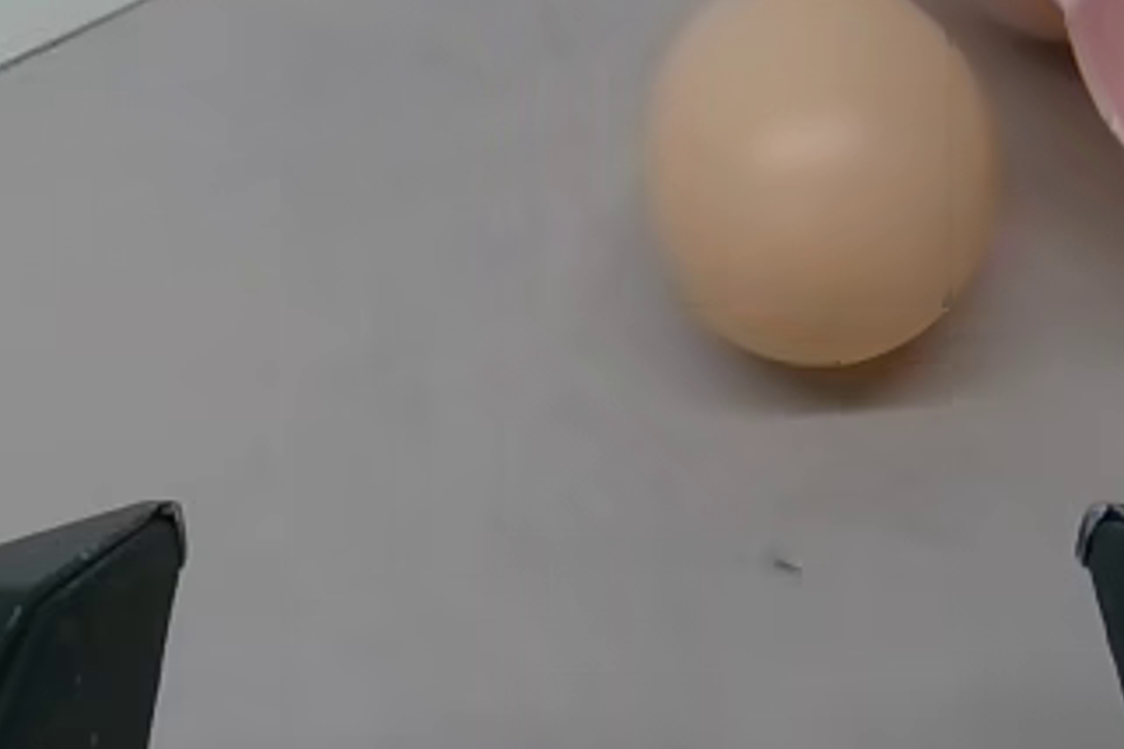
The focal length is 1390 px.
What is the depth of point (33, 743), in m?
0.072
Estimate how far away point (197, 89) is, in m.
0.217
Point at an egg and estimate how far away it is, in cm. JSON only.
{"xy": [821, 134], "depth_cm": 13.8}
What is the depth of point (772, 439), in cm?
15.3
